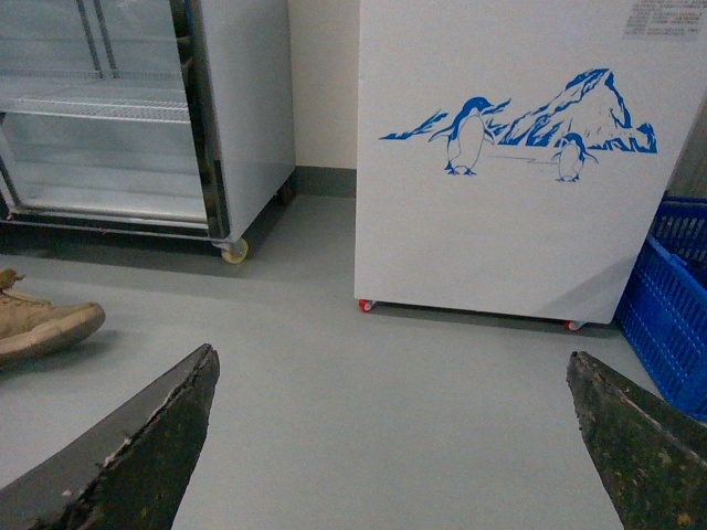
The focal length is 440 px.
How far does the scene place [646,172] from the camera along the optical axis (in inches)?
26.88

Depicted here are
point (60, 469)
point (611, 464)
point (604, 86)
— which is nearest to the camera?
point (60, 469)

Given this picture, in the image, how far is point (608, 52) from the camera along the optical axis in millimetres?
611

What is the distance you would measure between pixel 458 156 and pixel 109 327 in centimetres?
77.8

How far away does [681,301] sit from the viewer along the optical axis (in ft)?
2.337

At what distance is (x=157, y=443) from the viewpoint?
2.93 inches

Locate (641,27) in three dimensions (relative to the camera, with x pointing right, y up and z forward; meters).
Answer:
(0.390, 0.331, 0.592)

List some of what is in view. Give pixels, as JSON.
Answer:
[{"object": "tan shoe", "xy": [39, 319]}]

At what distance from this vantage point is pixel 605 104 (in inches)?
25.24

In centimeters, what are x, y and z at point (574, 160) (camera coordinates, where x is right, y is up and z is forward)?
(34.8, 17.4, 68.8)

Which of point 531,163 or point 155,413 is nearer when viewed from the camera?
point 155,413

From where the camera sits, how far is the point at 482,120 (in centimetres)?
68.2

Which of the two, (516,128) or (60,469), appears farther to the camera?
(516,128)

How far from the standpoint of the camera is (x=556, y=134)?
2.208 feet

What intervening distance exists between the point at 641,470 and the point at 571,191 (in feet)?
2.380

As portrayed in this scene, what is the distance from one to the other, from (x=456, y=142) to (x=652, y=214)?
1.136ft

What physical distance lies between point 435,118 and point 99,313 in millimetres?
713

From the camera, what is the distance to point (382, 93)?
0.683m
